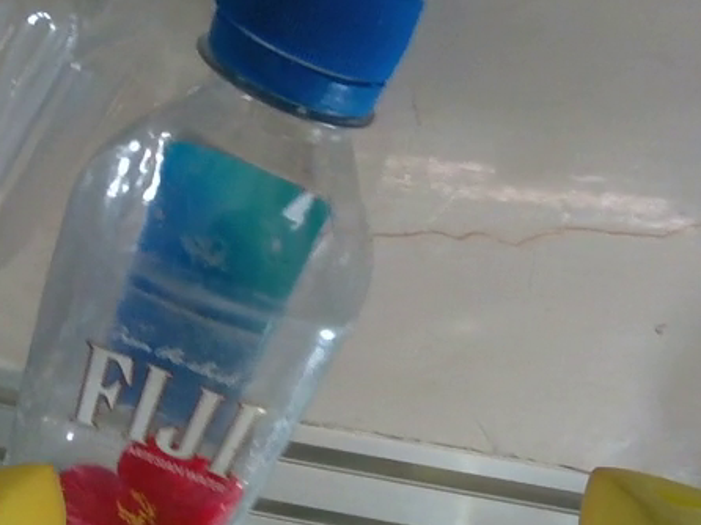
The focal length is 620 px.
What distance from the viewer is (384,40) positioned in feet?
0.298

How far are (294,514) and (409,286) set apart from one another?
0.101m

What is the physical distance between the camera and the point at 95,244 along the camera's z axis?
106 millimetres

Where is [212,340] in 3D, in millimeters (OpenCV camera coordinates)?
(-24, 14, 106)

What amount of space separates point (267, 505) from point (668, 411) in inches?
4.97

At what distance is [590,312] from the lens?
6.01 inches

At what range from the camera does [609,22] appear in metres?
0.120

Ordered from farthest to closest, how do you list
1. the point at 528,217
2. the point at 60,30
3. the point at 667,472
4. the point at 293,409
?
the point at 667,472, the point at 528,217, the point at 293,409, the point at 60,30

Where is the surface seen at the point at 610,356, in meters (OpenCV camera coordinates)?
(0.065, 0.024, 0.158)

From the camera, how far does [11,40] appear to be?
8.6 cm

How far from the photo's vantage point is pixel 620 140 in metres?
0.131

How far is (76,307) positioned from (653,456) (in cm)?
15.6

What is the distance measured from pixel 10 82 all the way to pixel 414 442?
0.457ft

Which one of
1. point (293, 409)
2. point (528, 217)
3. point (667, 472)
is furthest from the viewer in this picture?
point (667, 472)

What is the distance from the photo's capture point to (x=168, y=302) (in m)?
0.103

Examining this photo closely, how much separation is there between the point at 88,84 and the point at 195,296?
2.50 inches

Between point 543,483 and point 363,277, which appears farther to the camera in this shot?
point 543,483

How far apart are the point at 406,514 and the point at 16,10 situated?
17.6cm

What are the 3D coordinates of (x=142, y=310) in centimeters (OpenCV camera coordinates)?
(-3.6, 0.8, 10.4)

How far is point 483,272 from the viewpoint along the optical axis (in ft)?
0.491

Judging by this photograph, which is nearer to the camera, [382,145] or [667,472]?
[382,145]

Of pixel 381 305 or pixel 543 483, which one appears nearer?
pixel 381 305

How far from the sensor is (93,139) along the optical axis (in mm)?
141
